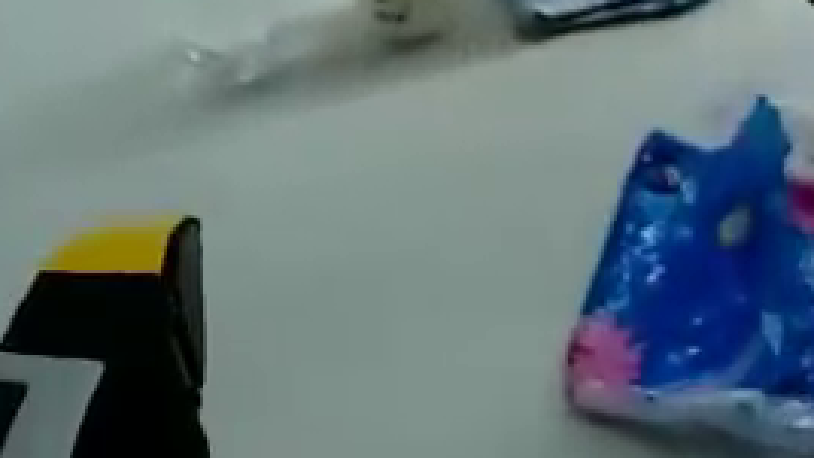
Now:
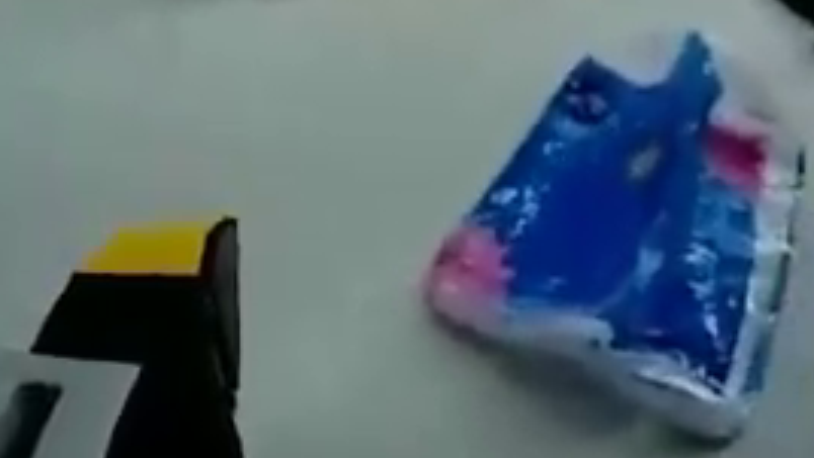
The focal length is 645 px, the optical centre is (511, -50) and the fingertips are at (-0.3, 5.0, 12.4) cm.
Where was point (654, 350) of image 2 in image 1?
[787, 401]
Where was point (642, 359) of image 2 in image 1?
[787, 412]
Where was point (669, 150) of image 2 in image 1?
[759, 214]
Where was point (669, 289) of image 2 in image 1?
[784, 342]
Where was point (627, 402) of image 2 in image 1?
[773, 450]
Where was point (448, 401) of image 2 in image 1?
out of view
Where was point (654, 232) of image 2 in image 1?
[770, 297]
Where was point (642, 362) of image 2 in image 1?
[788, 415]
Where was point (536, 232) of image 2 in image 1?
[648, 310]
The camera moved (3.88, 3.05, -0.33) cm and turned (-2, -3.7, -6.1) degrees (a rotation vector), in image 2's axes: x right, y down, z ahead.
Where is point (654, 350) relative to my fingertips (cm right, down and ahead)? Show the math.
Same point in image 1: (787, 401)
Lens distortion: too large to triangulate
Depth ≈ 15.6 cm
Right of the camera ≈ 4.1 cm
Down from the camera ≈ 11.5 cm
Offset = (right, down, depth) - fingertips = (4.1, 11.5, 15.6) - (-0.3, 5.0, 12.4) = (4.4, 6.5, 3.2) cm
Would closing now pinch that exact spot? no
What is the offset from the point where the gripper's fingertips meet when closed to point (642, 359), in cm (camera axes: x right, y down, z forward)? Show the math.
Same point in image 1: (787, 412)
Lens distortion: too large to triangulate
Depth ≈ 15.2 cm
Right of the camera ≈ 3.7 cm
Down from the camera ≈ 11.5 cm
Offset = (right, down, depth) - fingertips = (3.7, 11.5, 15.2) - (-0.3, 5.0, 12.4) = (4.0, 6.5, 2.8) cm
Would closing now pinch that exact spot? no
